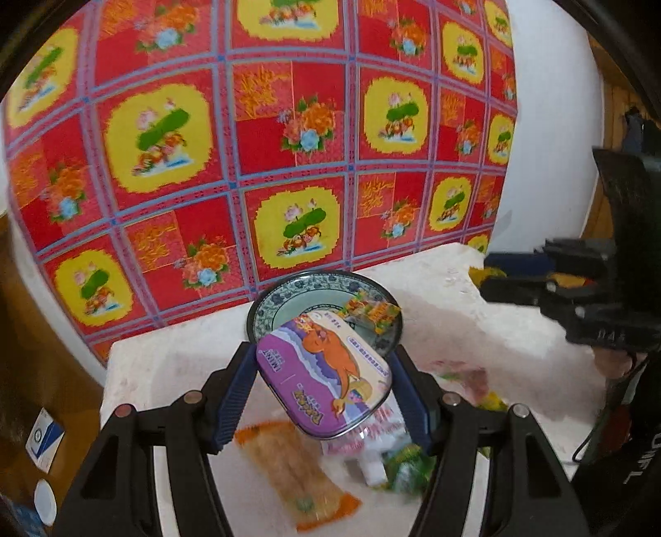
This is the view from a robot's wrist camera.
How far away does pixel <457, 167> sit from the point where this was shot? Answer in a sentence.
Answer:
I'd say 14 inches.
need distance pixel <456, 166> to pixel <267, 75>
Tell me briefly.
Answer:
Best guess: 13 inches.
Ranking pixel <456, 166> and pixel <197, 85> by distance from the camera, which comes out farther? Tell me briefly.
Answer:
Farther: pixel <456, 166>
In this picture, how far from the camera is pixel <288, 378>? Answer in a sentence.
Answer:
It's roughly 4 inches from the lens.
